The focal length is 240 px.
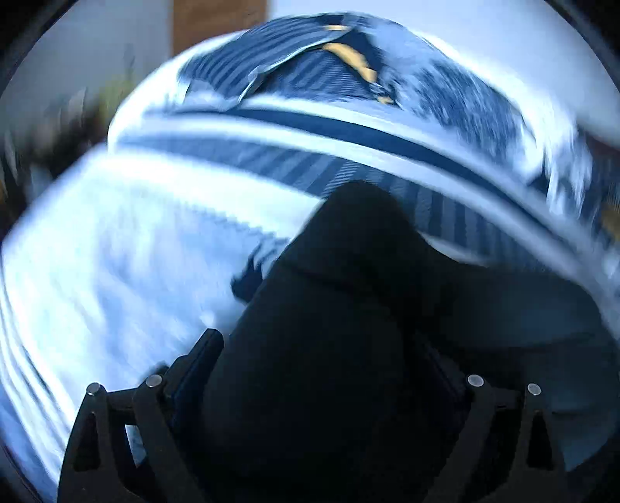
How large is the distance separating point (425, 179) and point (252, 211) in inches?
10.22

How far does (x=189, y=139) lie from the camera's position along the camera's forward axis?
339mm

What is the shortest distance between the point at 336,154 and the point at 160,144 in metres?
0.32

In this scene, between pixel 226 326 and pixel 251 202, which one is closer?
pixel 226 326

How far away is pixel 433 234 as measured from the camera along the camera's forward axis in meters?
0.24

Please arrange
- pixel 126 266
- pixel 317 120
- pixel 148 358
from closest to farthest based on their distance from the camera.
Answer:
1. pixel 148 358
2. pixel 126 266
3. pixel 317 120

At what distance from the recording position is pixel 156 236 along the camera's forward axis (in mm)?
202

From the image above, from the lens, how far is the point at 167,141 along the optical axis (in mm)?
339

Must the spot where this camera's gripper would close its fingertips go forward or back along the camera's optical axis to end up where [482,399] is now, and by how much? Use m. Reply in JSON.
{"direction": "back", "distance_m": 0.076}

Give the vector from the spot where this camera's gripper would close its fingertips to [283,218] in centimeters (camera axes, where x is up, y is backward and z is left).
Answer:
(8.0, -9.8, 2.5)

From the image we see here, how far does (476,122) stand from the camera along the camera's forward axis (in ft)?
1.42

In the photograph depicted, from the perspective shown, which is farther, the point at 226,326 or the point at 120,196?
the point at 120,196

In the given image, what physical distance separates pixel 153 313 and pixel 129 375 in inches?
2.19

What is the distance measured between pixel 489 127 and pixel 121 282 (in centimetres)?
80.6

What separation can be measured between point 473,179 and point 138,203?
541 mm

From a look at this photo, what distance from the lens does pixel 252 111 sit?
0.42 meters

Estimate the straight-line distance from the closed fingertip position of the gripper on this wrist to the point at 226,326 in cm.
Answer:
6.7

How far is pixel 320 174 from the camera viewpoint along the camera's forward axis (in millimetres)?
285

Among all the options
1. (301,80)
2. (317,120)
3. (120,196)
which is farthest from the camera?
(301,80)

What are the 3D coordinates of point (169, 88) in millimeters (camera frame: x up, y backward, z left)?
(552, -482, 439)

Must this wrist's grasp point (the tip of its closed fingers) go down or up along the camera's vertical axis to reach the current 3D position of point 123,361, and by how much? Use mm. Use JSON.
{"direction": "down", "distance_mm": 39}

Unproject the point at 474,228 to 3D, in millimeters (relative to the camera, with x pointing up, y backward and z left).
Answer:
(49, -260, -220)

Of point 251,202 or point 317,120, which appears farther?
point 317,120

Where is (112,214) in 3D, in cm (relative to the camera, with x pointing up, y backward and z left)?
(6.5, -21.8, 25.0)

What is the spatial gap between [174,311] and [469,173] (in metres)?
0.51

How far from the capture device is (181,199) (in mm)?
238

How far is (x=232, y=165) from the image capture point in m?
0.28
